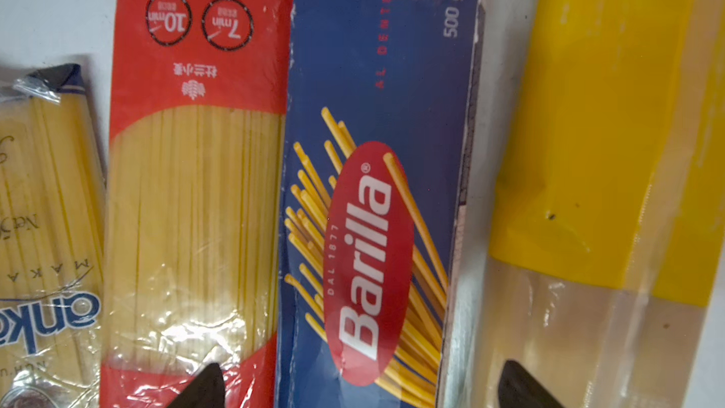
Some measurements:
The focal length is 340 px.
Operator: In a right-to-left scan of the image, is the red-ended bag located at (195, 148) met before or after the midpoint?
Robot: after
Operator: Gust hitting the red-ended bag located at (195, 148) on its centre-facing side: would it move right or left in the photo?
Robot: left
